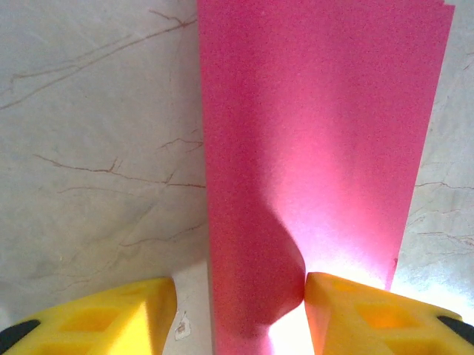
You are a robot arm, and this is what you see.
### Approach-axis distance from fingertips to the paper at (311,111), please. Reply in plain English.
The along-axis distance from the fingertips to the paper at (311,111) works out to 13 mm.

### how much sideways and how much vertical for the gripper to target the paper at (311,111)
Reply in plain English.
In its own frame, the gripper should go toward the paper at (311,111) by 21 mm to the right and 54 mm up.

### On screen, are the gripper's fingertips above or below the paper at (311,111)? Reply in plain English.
The gripper's fingertips appear below the paper at (311,111) in the photo.

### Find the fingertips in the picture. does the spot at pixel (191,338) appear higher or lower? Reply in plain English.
The spot at pixel (191,338) is lower in the picture.

